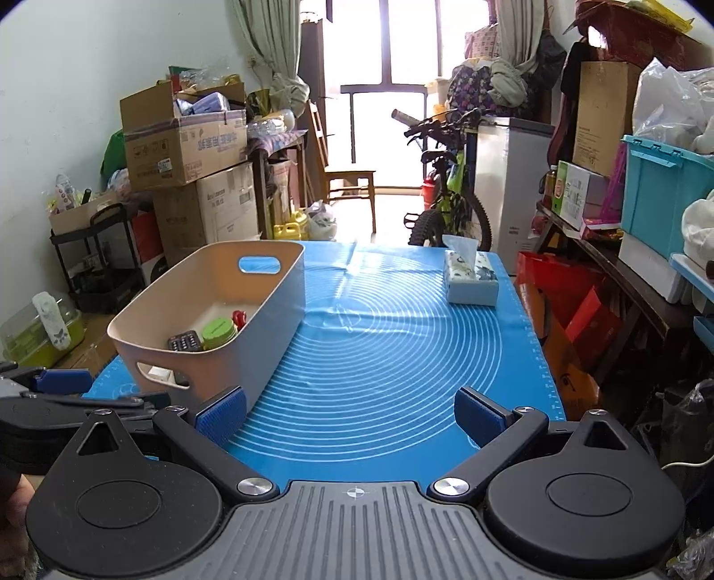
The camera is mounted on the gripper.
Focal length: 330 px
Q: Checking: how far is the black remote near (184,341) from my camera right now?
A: 43.8 cm
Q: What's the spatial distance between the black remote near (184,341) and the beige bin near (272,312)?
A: 16.1 cm
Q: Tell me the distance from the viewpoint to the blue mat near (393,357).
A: 46.1 cm
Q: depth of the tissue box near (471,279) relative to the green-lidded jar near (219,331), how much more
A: 13.5 cm
